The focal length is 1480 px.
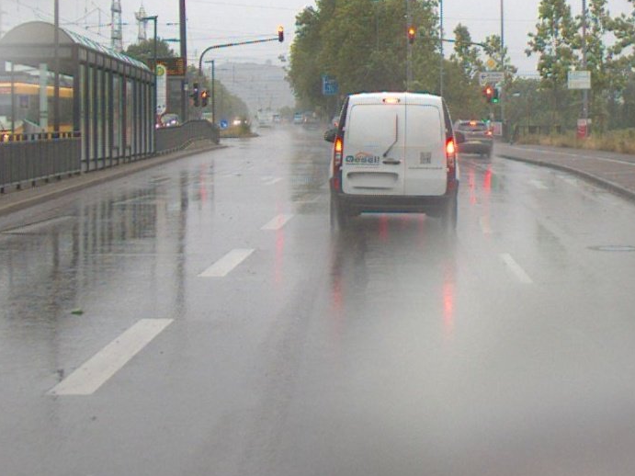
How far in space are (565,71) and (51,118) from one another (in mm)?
39361

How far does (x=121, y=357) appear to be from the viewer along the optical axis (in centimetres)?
949

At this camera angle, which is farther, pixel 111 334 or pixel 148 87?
pixel 148 87

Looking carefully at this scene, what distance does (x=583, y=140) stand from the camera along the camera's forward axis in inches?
2513

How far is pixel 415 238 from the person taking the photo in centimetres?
1929

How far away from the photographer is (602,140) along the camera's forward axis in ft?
203

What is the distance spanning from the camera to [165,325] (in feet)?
35.9

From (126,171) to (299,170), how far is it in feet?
61.4

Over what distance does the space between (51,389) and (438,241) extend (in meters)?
11.4

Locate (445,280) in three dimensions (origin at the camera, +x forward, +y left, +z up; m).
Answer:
(19.31, -1.66, -0.52)

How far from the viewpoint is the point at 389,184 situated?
19.2m

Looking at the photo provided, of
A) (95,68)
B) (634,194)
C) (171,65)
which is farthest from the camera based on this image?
(171,65)

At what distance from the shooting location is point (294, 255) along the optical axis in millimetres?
16650

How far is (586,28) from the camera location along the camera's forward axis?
69239 millimetres

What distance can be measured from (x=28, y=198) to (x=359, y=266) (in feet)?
24.5

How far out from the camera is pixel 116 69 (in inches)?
1548

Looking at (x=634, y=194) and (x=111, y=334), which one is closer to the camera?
(x=111, y=334)

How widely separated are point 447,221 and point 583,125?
1828 inches

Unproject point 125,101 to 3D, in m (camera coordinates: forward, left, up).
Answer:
(41.90, 5.38, 3.67)

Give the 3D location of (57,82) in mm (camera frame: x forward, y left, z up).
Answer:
(31653, 5476, 3150)

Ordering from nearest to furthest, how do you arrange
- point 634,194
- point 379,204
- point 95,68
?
point 379,204 → point 634,194 → point 95,68

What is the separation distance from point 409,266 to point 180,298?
6.95 meters
